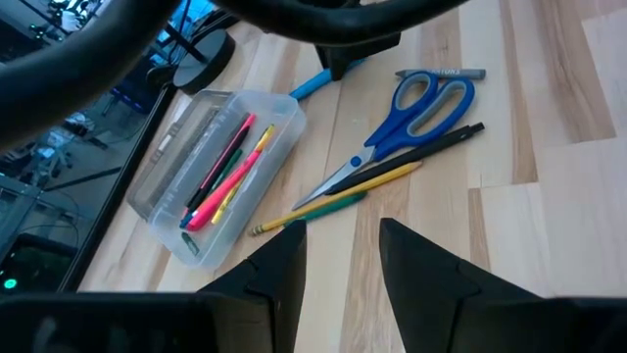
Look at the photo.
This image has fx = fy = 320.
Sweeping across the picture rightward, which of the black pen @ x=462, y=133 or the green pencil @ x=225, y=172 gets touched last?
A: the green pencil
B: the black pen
B: the black pen
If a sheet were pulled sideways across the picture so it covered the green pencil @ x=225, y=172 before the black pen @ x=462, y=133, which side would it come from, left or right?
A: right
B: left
B: left
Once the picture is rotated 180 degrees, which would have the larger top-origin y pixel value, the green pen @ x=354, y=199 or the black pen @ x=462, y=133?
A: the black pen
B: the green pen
A: the black pen
